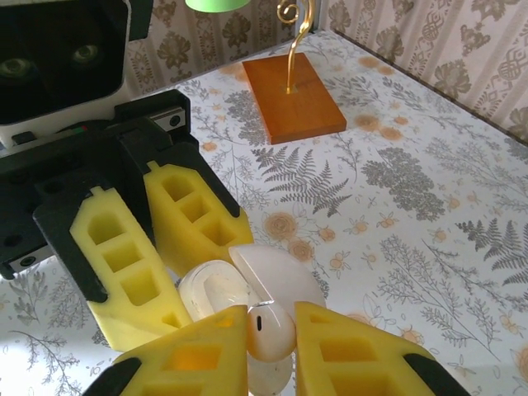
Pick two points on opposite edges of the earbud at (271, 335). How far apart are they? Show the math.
Real span: about 1.5 cm
Endpoints: (271, 301), (271, 361)
Apparent span = 361 - 301 = 60 px
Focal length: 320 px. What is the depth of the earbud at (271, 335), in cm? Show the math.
Depth = focal length * real span / apparent span = 320 * 1.5 / 60 = 8.0 cm
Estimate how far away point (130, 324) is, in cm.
9.8
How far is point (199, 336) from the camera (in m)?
0.072
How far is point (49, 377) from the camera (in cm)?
30.4
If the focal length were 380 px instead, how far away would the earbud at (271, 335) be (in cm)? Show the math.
Depth = focal length * real span / apparent span = 380 * 1.5 / 60 = 9.5 cm
